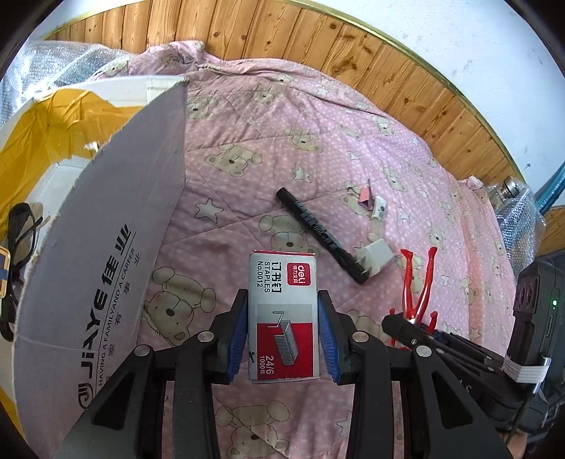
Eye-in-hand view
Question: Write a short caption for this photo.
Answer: A gripper hovers over a pink bear-print quilt with a few small objects scattered on it.

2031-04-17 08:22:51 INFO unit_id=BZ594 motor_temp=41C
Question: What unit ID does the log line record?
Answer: The log line records the unit ID BZ594.

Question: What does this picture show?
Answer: It shows a robot gripper with dark jaws above a pink patterned quilt, with a red and white box, a black stick-like object and a red prong-shaped item in view, and a grey-sided box at the left.

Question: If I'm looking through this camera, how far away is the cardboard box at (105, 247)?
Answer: Around 3 inches.

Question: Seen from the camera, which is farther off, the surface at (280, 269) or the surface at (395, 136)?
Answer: That's the surface at (395, 136).

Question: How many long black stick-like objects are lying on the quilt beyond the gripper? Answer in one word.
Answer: One

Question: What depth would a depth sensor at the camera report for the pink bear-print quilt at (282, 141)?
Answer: Its depth is about 12 inches.

